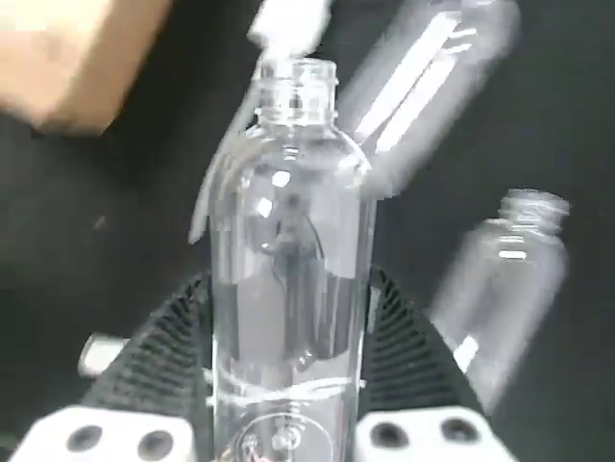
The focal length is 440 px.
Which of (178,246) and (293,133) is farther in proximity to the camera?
(178,246)

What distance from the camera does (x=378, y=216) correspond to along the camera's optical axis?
0.212 metres

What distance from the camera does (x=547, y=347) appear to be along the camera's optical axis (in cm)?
22.2

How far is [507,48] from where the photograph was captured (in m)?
0.196

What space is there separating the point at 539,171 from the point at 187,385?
186 millimetres

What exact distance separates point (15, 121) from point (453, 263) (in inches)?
8.77

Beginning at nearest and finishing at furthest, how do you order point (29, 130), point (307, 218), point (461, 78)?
point (307, 218) < point (461, 78) < point (29, 130)

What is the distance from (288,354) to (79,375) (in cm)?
16.9

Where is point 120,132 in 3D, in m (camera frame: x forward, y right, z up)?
(0.208, -0.086, 0.046)

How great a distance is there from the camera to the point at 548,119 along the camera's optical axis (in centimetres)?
20.1

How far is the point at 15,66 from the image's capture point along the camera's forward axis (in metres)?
0.160

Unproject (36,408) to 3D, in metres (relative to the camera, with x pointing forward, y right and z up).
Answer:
(0.235, -0.143, -0.097)

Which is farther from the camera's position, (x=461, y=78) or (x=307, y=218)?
(x=461, y=78)

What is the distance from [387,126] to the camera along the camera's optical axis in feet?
0.580

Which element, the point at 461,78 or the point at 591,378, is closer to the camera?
the point at 461,78

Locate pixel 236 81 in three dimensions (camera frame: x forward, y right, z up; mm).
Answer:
(202, -30, 68)

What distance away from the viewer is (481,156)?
0.675 ft

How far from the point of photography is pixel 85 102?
0.178m

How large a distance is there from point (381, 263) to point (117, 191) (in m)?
0.134

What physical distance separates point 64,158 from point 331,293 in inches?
6.46

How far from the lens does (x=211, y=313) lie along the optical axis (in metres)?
0.119

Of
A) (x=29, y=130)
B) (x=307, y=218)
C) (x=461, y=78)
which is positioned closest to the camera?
(x=307, y=218)

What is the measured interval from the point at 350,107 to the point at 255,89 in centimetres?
4.7
